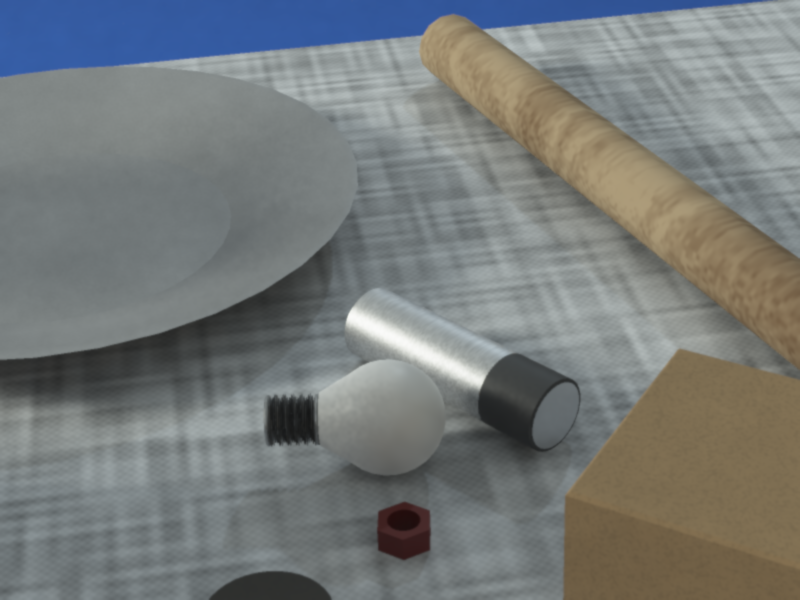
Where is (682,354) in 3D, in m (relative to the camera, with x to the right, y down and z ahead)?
(0.061, 0.012, 0.355)

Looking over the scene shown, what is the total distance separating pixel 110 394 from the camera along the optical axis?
470 millimetres

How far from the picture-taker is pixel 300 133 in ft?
1.880

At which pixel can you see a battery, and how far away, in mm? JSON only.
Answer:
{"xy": [467, 368], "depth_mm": 442}

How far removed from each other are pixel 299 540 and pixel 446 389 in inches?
2.46

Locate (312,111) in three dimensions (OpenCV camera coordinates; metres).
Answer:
(-0.031, -0.066, 0.581)

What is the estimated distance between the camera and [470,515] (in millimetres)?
418

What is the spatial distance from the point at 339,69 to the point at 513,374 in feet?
0.839

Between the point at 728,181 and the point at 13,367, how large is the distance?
0.247 m

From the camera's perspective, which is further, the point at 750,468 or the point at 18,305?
the point at 18,305

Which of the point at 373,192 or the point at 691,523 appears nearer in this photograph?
the point at 691,523

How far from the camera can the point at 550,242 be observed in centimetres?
53.4

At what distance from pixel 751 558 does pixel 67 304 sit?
26.7cm

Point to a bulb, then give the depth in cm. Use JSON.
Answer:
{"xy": [365, 418], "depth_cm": 41.6}

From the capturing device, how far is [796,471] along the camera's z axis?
31.9 cm

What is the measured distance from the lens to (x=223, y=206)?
0.555 meters

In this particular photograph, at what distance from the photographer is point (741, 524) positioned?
30.6cm

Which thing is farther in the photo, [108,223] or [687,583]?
[108,223]

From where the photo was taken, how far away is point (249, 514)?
0.422m
